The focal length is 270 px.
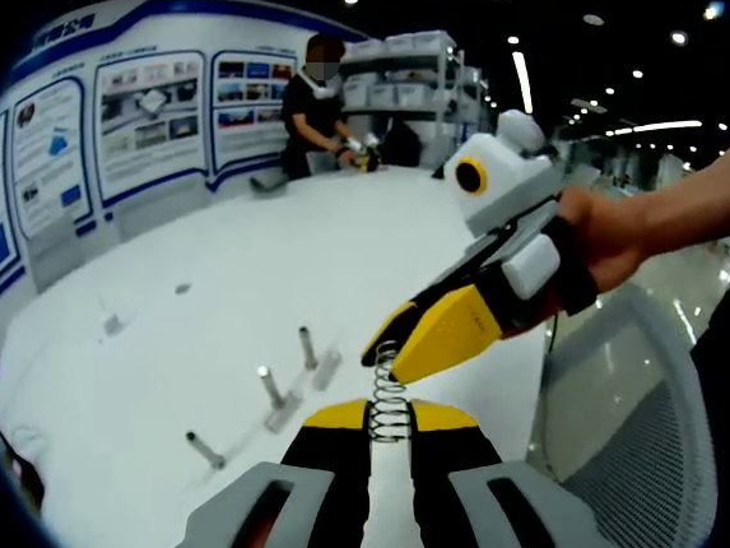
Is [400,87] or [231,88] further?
[400,87]

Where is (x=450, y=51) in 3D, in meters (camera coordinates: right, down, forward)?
(0.707, -1.955, 1.687)

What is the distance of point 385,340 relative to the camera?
183mm

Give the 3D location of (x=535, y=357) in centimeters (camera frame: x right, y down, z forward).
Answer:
(22.8, 11.3, 29.9)

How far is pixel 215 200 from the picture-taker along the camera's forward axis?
204.0 centimetres

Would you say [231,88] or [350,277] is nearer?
[350,277]

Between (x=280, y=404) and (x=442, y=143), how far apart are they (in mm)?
2416

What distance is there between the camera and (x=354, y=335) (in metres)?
0.356

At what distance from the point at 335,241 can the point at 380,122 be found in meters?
3.560

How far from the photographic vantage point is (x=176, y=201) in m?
0.859

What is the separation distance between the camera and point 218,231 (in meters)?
0.709

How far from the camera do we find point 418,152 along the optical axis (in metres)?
2.248

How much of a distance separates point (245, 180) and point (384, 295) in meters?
2.301

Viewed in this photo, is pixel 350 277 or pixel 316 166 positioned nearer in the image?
pixel 350 277

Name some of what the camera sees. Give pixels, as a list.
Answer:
- spring (389, 388)

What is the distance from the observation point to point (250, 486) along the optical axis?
0.047m

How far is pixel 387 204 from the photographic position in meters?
0.905

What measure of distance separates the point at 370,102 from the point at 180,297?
2.615 meters
